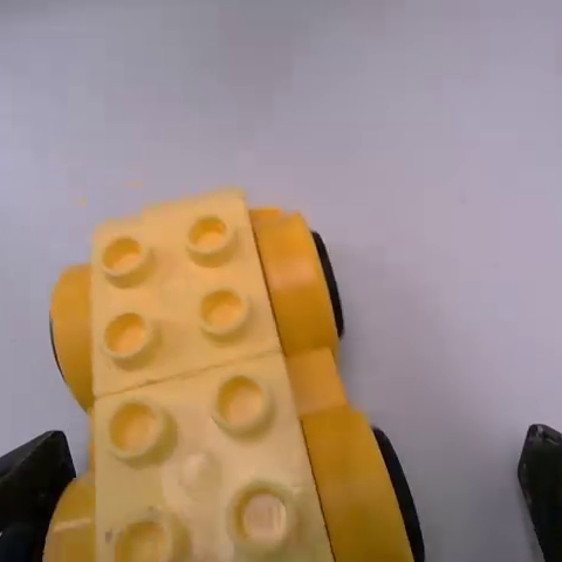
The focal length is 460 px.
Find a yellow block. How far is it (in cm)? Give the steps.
Position in the image: (356, 494)
Opposite edges: (320, 497), (389, 480)
Size in the image = sqrt((389 - 320)^2 + (497 - 480)^2) = 71 px
Real size: about 1.1 cm
Depth = focal length * real size / size in the image = 460 * 1.1 / 71 = 7.1 cm
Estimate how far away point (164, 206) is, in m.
0.095
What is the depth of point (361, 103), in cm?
16.4
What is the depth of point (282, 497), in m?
0.063
